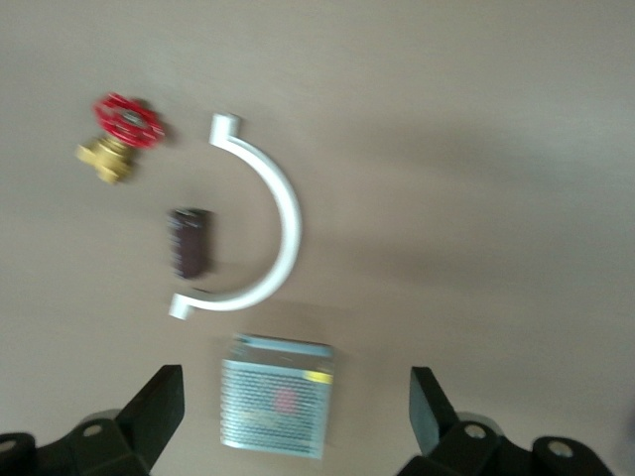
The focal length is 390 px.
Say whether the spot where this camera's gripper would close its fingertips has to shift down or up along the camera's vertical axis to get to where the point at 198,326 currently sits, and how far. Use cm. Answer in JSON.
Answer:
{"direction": "down", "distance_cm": 2.6}

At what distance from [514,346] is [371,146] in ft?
0.807

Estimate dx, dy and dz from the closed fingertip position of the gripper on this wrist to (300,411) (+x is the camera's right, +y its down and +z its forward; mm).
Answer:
(-10, 108, 221)

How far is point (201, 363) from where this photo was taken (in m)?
0.417

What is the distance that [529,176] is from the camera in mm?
330

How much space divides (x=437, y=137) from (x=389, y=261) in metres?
0.119

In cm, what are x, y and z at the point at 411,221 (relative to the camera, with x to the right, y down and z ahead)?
(8.2, -1.9, 35.0)

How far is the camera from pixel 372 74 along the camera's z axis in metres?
0.314

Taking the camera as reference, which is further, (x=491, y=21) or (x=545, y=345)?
(x=545, y=345)

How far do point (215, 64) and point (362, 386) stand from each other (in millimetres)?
343

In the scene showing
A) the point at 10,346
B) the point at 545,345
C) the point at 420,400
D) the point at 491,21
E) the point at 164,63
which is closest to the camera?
the point at 420,400

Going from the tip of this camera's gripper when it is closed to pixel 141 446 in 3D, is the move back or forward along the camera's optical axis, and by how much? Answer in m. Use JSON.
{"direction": "back", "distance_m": 0.046}

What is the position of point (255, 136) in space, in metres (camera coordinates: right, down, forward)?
(-0.057, -0.093, 0.336)

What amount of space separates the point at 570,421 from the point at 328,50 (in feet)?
1.459

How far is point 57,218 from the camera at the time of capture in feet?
1.230

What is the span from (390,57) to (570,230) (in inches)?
8.67

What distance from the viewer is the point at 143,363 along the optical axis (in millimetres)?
423

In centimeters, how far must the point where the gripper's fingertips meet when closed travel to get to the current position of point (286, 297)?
22.2

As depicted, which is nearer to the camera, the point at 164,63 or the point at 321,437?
the point at 164,63

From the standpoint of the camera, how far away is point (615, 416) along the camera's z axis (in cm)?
40.1

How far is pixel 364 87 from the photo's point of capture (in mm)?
317

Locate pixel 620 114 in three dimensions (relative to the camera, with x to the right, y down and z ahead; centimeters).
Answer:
(24.3, -10.4, 30.9)

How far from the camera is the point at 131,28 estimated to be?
1.033 feet

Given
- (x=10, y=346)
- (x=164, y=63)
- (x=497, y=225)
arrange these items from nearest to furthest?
(x=164, y=63), (x=497, y=225), (x=10, y=346)

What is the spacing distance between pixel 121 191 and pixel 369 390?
321 millimetres

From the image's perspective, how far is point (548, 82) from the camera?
1.004ft
